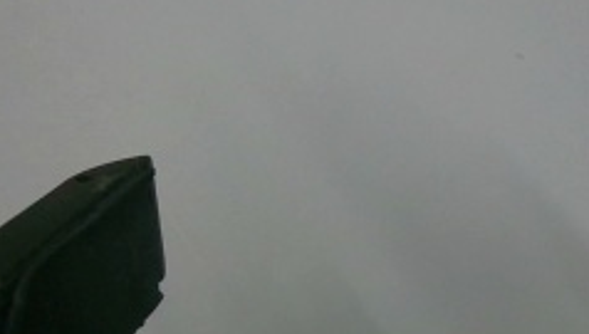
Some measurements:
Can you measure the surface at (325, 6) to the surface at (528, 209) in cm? 11.2 centimeters
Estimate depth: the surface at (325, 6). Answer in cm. 21.6 centimeters
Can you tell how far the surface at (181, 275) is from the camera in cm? 16.4 centimeters
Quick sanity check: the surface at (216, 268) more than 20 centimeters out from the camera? No
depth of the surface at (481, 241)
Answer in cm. 16.7 centimeters
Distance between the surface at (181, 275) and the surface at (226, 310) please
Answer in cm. 1.7 centimeters
